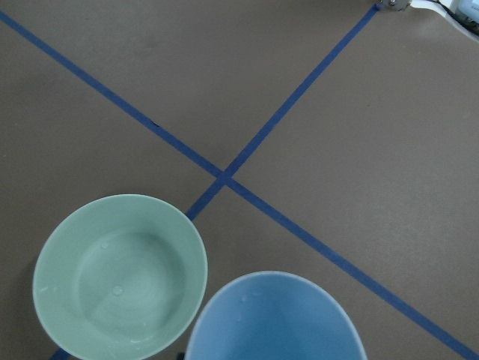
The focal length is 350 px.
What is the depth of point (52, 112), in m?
0.360
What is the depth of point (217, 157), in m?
0.353
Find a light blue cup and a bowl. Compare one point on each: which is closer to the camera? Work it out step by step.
Light blue cup: pixel (270, 315), depth ≈ 16.9 cm
Bowl: pixel (122, 268), depth ≈ 29.0 cm
Depths: 16.9 < 29.0
Answer: light blue cup
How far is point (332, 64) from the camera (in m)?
0.431
